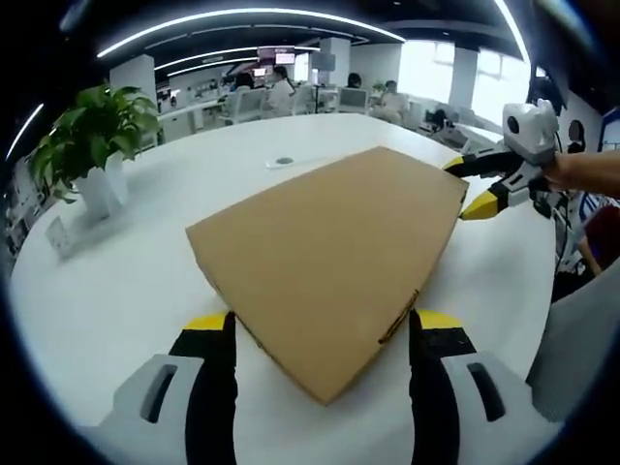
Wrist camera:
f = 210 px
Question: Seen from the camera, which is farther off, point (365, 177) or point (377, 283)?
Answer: My answer is point (365, 177).

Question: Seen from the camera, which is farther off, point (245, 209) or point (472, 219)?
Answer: My answer is point (472, 219).

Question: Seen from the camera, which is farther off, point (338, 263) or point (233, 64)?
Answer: My answer is point (233, 64).

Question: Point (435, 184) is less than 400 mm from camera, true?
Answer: Yes.

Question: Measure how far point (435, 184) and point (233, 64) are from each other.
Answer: Just about 6767 mm.

